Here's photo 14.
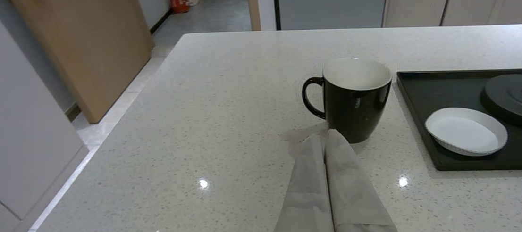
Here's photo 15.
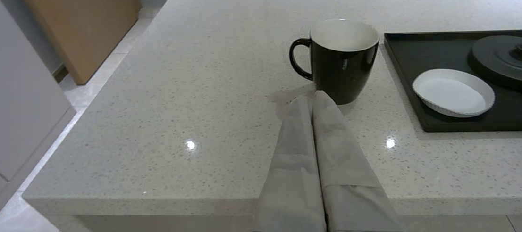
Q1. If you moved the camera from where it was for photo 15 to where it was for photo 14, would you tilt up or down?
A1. up

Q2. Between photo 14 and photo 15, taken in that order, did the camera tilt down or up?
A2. down

